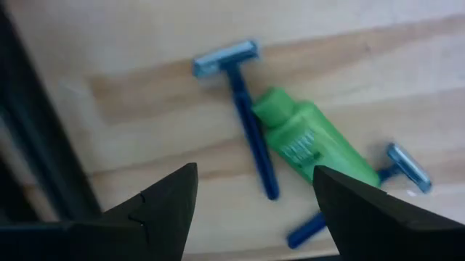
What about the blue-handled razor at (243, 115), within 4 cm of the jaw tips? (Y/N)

N

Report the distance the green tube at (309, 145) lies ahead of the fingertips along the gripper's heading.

0.05 m

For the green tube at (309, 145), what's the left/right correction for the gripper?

0.04 m to the right

